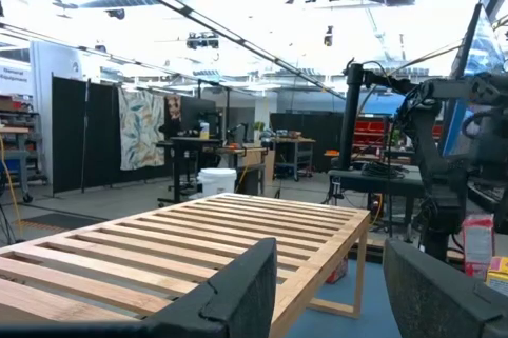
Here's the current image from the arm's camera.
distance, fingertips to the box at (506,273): 38.8 cm.
